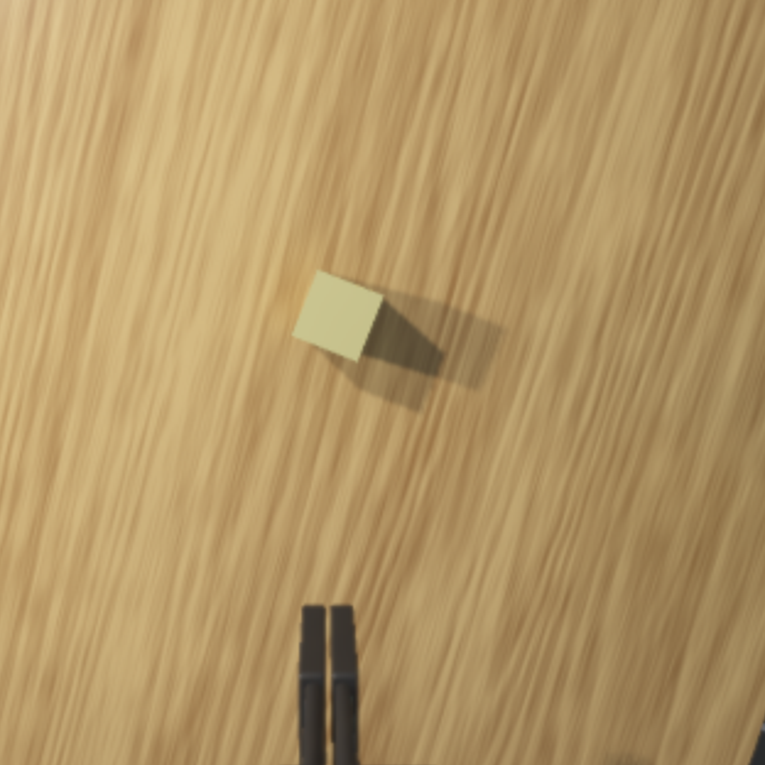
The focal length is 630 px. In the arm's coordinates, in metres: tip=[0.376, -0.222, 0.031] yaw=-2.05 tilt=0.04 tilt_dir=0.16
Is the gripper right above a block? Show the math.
Block: at (337, 315)
Where the gripper would land: (332, 492)
Gap right in the picture ≈ 0.003 m
Gap up in the picture ≈ 0.070 m
Picture right, in the arm's axes = (cos(yaw), sin(yaw)) = (cos(-2.05), sin(-2.05)) = (-0.461, -0.887)
Picture up, in the arm's axes = (-sin(yaw), cos(yaw)) = (0.887, -0.461)
Move = gap right × picture right + gap up × picture up = 0.003 × (-0.461, -0.887) + 0.070 × (0.887, -0.461) = (0.061, -0.035) m
Goal = tip + move = (0.376, -0.222) + (0.061, -0.035) = (0.437, -0.257) m
Length of the move = √(0.061² + (-0.035)²) = 0.070 m
Lined up (within 0.02 m)? 0.070 ≥ 0.02, so no
